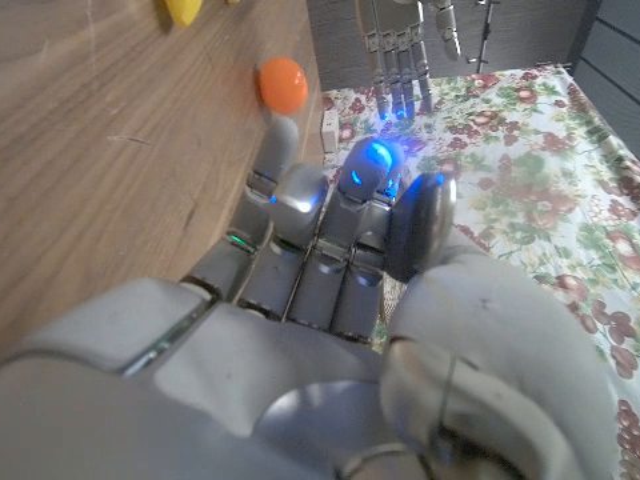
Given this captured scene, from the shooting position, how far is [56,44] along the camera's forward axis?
0.185m

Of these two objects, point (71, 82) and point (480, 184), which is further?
point (480, 184)

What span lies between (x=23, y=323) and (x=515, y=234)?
0.760 m

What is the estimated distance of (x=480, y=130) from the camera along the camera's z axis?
34.54 inches

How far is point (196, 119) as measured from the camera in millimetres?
311

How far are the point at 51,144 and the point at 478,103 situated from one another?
43.09 inches

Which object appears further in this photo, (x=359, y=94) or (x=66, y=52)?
(x=359, y=94)

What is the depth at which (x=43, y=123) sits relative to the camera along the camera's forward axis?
0.175 m

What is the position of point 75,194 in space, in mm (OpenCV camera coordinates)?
(-141, -24, 188)

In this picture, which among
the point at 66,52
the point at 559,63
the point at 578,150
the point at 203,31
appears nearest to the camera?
the point at 66,52

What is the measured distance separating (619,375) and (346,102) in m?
1.048

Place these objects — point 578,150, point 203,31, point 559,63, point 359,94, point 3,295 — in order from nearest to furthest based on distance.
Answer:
point 3,295
point 203,31
point 578,150
point 359,94
point 559,63

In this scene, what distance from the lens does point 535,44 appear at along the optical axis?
1729mm

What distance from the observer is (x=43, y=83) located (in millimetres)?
176

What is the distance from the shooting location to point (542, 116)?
2.802 feet

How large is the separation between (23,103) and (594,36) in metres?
2.409

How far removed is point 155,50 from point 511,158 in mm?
841

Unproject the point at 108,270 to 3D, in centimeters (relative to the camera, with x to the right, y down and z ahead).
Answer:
(-13.4, 1.8, 20.4)

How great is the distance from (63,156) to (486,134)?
96.6cm

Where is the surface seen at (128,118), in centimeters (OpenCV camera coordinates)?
(-13.6, -8.0, 23.0)

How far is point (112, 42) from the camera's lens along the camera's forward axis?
0.222 metres

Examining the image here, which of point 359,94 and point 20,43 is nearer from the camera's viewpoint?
point 20,43

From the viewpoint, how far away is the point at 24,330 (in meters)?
0.158
